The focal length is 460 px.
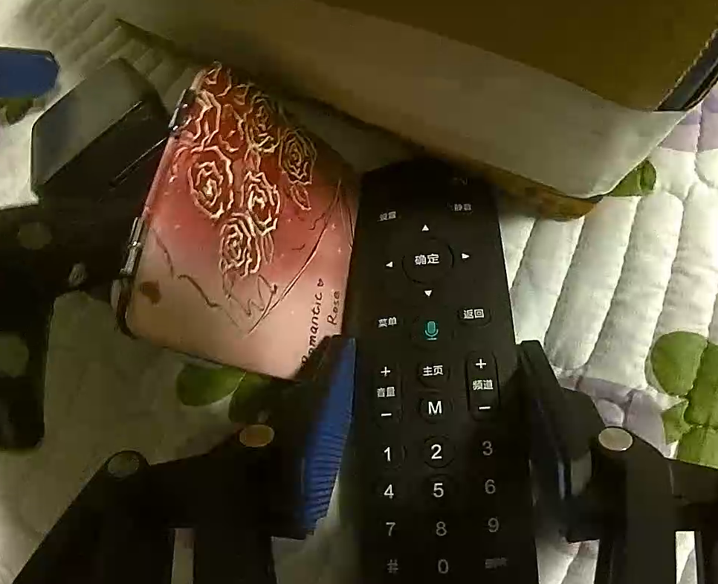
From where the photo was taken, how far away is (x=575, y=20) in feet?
0.174

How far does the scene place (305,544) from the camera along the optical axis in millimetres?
102

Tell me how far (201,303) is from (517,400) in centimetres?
7.3

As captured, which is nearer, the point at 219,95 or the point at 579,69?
the point at 579,69

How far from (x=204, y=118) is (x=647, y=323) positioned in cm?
12.4

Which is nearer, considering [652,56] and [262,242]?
[652,56]

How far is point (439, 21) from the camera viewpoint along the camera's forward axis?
67mm

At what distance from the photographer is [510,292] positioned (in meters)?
0.120

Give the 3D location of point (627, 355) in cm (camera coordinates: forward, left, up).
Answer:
(10.1, -6.7, -1.8)

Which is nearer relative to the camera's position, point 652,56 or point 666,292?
point 652,56

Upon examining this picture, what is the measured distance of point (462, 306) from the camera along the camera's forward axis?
0.111 m

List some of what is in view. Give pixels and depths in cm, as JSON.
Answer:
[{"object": "floral quilt", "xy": [697, 298], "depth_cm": 9.8}, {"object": "pink rose-patterned tin", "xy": [244, 239], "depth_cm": 10.6}, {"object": "black remote control", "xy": [437, 402], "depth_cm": 10.2}]

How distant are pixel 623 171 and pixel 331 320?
0.271ft

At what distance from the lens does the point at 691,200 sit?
106mm

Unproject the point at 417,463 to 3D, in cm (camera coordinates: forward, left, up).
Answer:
(9.7, -1.2, -3.8)

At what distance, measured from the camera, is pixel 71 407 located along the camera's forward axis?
123mm

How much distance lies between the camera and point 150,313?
8.7 cm

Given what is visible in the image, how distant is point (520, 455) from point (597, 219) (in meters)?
0.070
